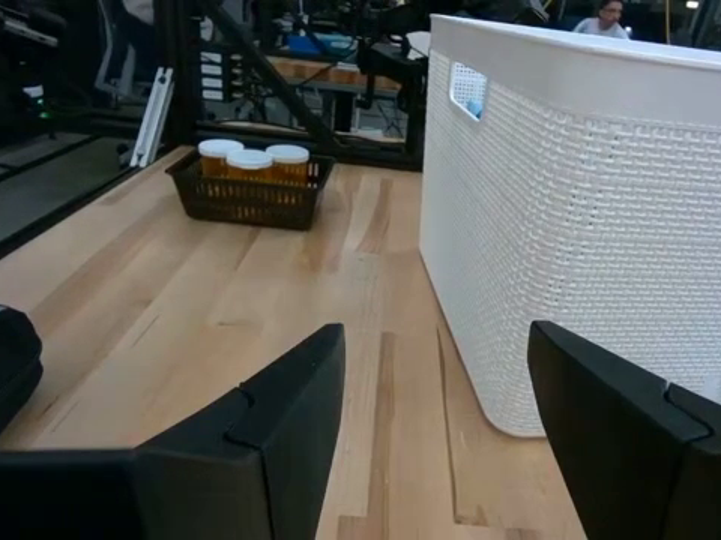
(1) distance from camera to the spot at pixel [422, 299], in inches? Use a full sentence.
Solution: Relative to the camera, the spot at pixel [422, 299] sits at a depth of 17in.
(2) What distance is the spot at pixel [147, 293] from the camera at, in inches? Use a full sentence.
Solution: Relative to the camera, the spot at pixel [147, 293] sits at a depth of 16in.
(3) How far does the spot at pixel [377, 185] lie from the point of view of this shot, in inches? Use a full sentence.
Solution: The distance between the lens and the spot at pixel [377, 185] is 27in.
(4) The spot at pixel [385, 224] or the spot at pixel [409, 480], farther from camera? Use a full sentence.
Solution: Checking the spot at pixel [385, 224] against the spot at pixel [409, 480], the farther from the camera turns out to be the spot at pixel [385, 224].
